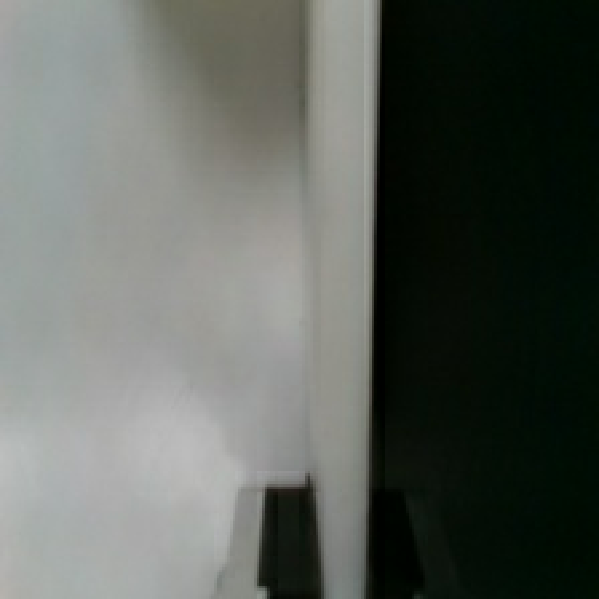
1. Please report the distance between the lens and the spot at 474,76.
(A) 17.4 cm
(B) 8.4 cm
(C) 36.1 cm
(B)
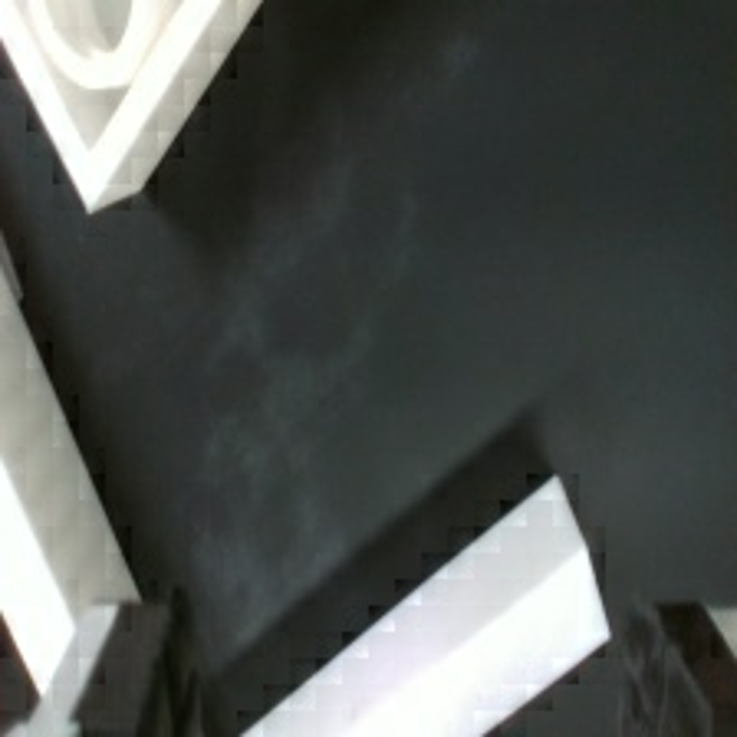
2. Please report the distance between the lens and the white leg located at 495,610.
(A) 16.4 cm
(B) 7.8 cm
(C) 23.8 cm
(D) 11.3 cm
(A)
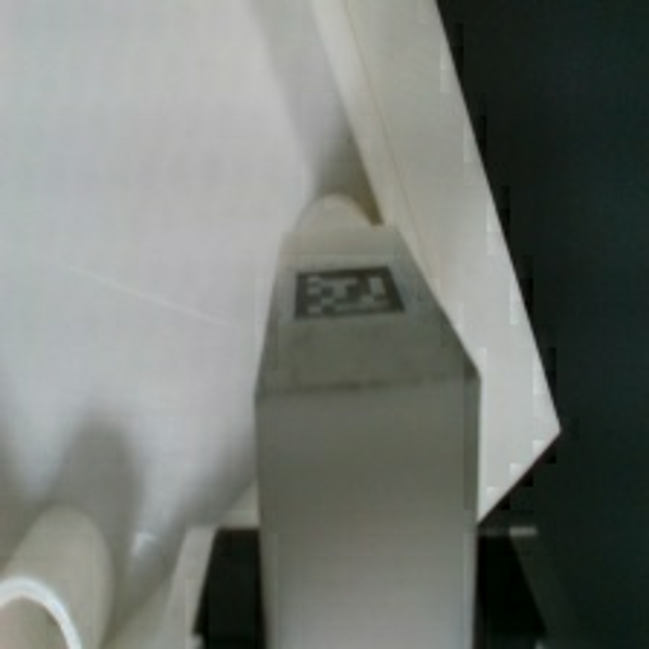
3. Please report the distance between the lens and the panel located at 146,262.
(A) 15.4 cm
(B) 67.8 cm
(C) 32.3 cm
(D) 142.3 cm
(A)
